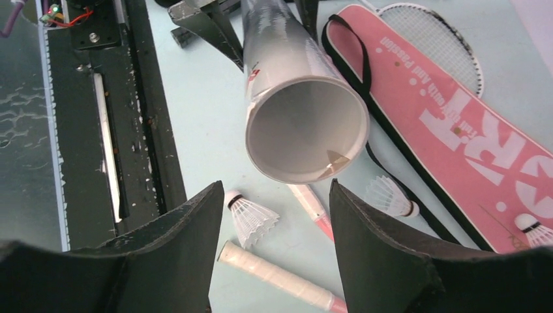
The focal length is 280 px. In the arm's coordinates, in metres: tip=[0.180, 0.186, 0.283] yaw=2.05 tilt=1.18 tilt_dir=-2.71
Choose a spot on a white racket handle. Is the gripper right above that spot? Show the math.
White racket handle: at (274, 274)
Spot straight below the gripper: (256, 217)
Error right in the picture ≈ 0.028 m
Error up in the picture ≈ -0.072 m
Picture right, in the arm's axes = (cos(yaw), sin(yaw)) = (cos(2.05), sin(2.05)) = (-0.461, 0.887)
Picture up, in the arm's axes = (-sin(yaw), cos(yaw)) = (-0.887, -0.461)
Move = error right × picture right + error up × picture up = 0.028 × (-0.461, 0.887) + (-0.072) × (-0.887, -0.461) = (0.051, 0.058) m
New position = tip + move = (0.180, 0.186) + (0.051, 0.058) = (0.231, 0.244) m
Length of the move = √(0.051² + 0.058²) = 0.077 m
Lined up (within 0.02 m)? 0.077 ≥ 0.02, so no
